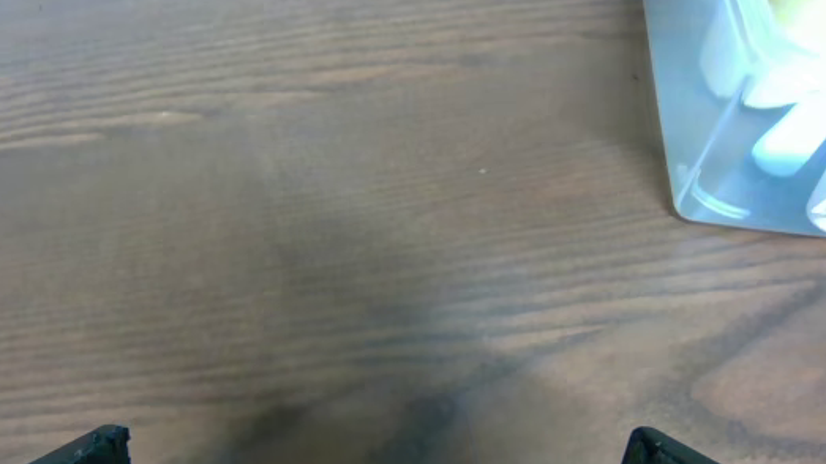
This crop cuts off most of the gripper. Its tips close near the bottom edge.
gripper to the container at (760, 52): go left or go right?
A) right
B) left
A) right

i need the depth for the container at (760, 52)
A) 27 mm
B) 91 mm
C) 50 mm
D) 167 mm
D) 167 mm

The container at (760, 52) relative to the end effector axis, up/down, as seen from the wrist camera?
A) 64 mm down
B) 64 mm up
B) 64 mm up

